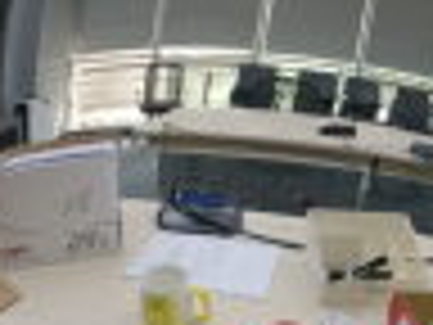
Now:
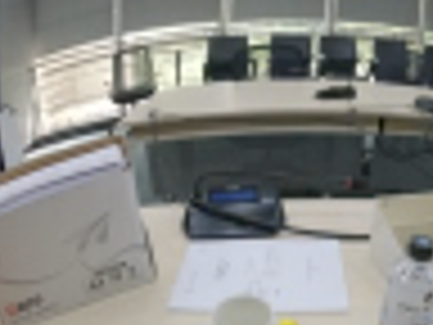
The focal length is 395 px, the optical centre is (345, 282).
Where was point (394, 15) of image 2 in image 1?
[422, 65]
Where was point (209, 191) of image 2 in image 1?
[183, 192]
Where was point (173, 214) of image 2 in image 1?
[153, 208]
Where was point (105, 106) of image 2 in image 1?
[133, 114]
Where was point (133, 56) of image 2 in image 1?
[167, 70]
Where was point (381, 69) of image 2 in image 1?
[401, 117]
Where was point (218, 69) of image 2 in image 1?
[244, 97]
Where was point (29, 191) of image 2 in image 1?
[35, 161]
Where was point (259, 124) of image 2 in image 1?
[261, 149]
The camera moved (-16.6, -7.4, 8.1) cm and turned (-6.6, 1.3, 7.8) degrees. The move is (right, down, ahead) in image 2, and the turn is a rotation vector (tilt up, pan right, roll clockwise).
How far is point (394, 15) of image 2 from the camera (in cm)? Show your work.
Same point in image 1: (422, 65)
Lens distortion: too large to triangulate
Depth by eye ≈ 456.6 cm
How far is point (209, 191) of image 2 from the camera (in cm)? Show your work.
Same point in image 1: (183, 192)
Lens distortion: too large to triangulate
Depth by eye ≈ 78.9 cm
